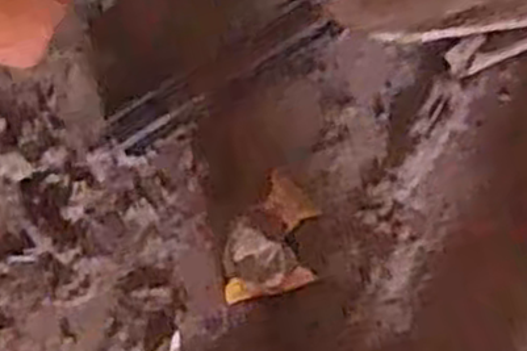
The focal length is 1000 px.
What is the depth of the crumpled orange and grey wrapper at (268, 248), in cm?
62.8
